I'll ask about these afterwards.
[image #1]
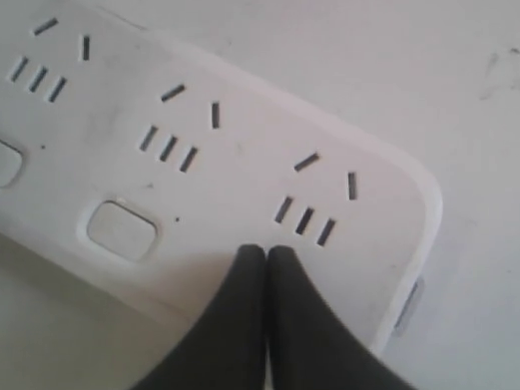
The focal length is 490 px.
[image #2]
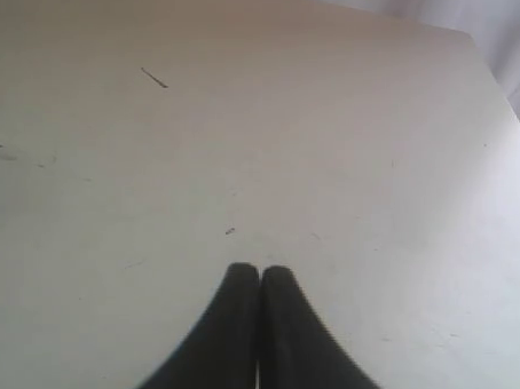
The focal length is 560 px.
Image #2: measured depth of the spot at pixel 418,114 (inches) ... 19.7
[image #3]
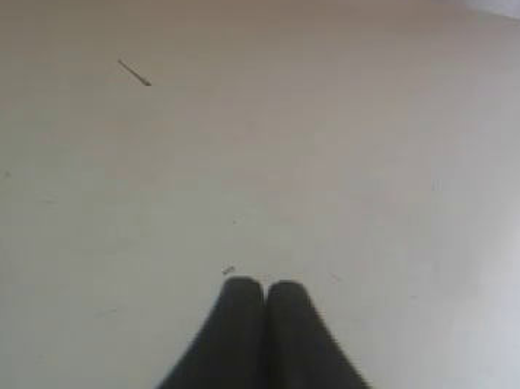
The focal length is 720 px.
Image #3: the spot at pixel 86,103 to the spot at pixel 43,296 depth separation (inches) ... 4.7
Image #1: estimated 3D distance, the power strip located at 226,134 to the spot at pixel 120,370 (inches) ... 2.7
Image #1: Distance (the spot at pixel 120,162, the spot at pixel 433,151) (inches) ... 3.4
